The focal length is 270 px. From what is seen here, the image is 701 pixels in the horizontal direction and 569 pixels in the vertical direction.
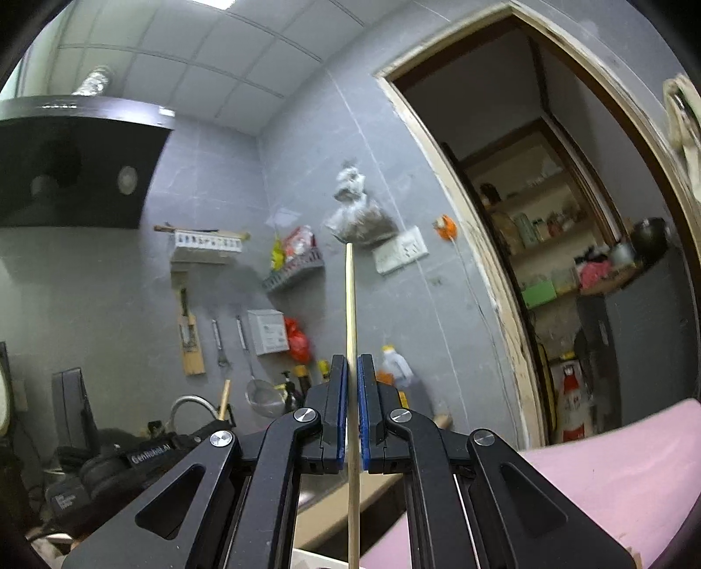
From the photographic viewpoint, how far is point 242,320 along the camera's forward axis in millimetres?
929

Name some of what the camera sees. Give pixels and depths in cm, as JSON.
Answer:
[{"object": "white wall rack", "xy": [208, 244], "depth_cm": 79.3}]

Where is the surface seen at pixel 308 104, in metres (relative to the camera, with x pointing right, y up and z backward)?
(-0.190, 0.913, -1.067)

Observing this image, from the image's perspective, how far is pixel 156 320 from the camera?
685 mm

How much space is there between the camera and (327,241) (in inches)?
38.78

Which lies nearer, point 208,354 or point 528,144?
point 208,354

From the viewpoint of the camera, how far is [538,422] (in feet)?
1.737

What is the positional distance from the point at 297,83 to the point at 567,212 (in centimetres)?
192.5

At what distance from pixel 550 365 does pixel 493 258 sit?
1.330 m

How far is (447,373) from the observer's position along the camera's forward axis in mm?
696

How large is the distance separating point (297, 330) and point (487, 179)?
5.962 ft

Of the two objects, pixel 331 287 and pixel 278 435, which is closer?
pixel 278 435

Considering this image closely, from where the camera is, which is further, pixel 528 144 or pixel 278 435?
pixel 528 144

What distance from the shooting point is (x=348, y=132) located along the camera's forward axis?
916mm

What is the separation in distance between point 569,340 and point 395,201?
62.76 inches

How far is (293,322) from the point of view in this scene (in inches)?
39.86

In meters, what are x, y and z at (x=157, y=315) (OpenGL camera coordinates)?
(-0.601, -0.074, -0.693)

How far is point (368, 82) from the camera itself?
85.0 cm
